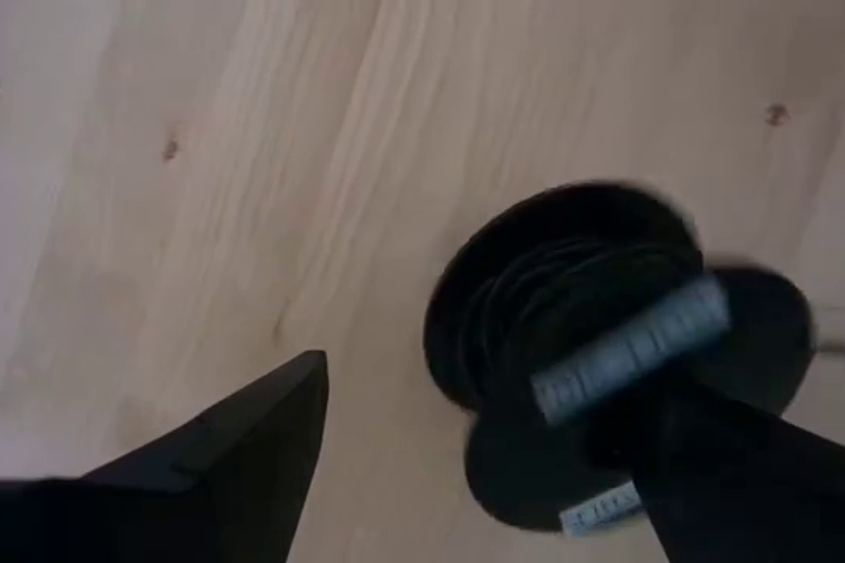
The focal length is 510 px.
For the jaws to reach the small black spool, they need to travel 0.6 centimeters to the right, 1.3 centimeters up and 0.5 centimeters forward.
